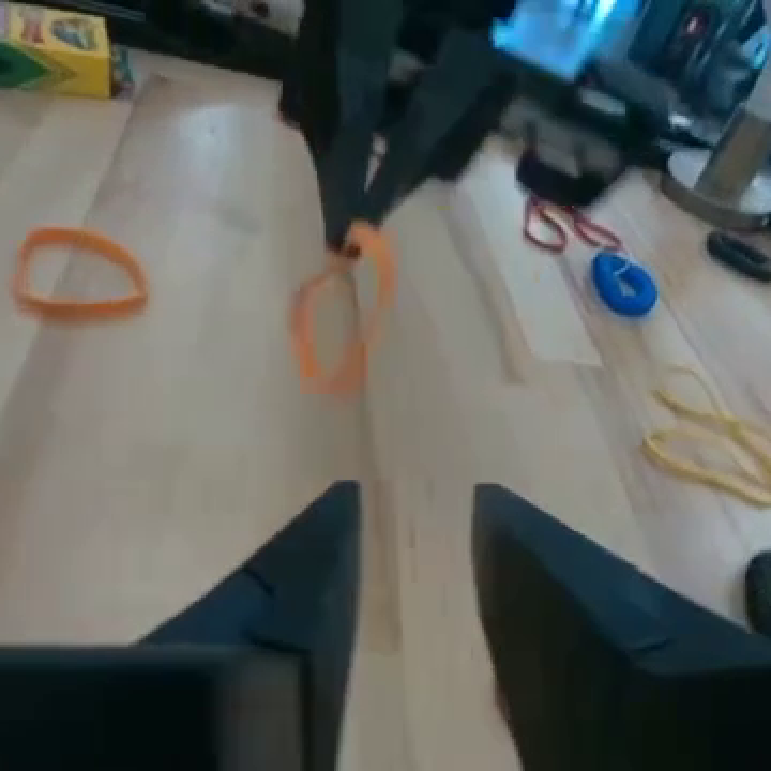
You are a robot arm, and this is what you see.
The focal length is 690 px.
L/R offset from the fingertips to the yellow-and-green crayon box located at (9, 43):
224 mm left
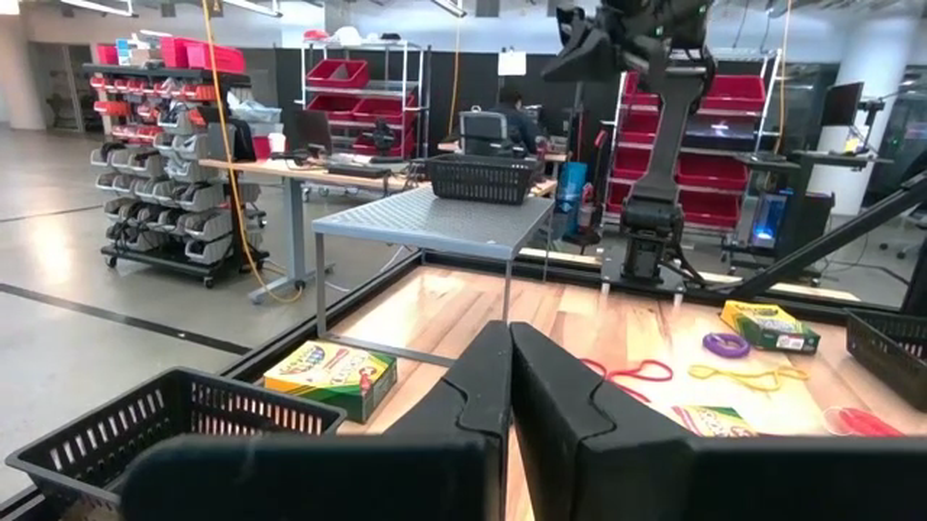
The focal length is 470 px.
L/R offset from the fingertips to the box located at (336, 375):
125 mm left
